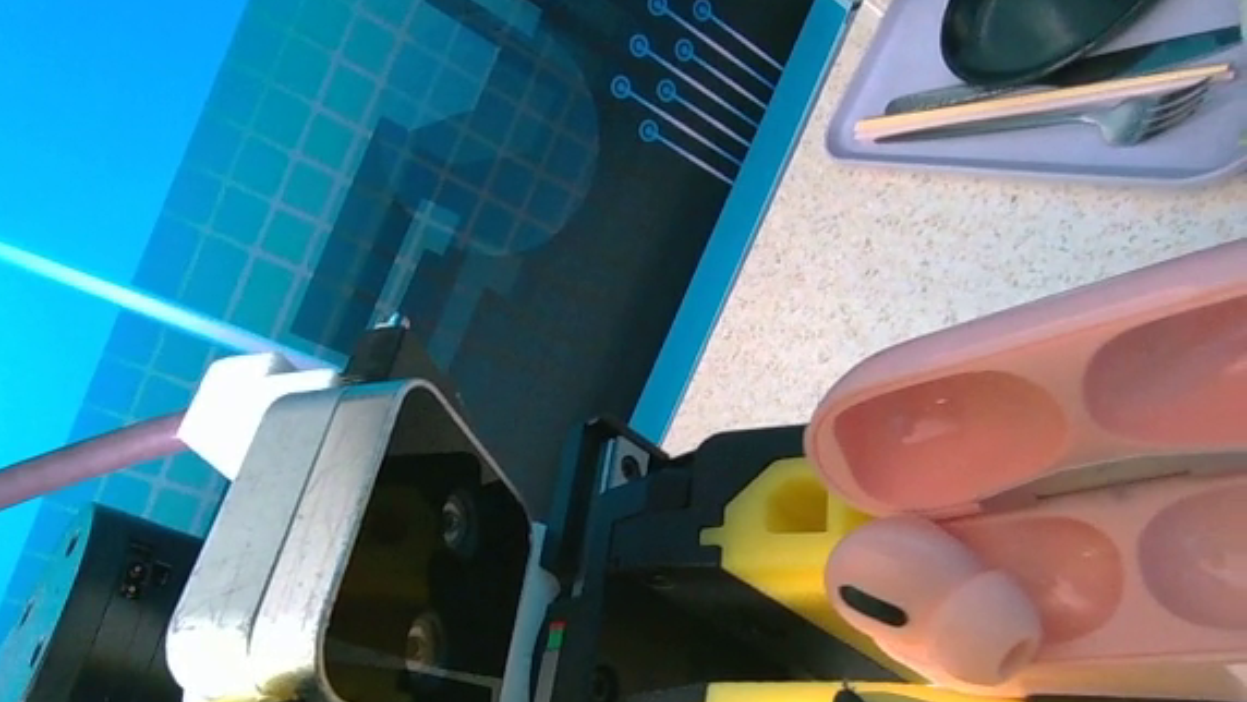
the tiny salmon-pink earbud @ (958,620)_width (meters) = 0.015
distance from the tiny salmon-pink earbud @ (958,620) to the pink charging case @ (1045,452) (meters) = 0.021
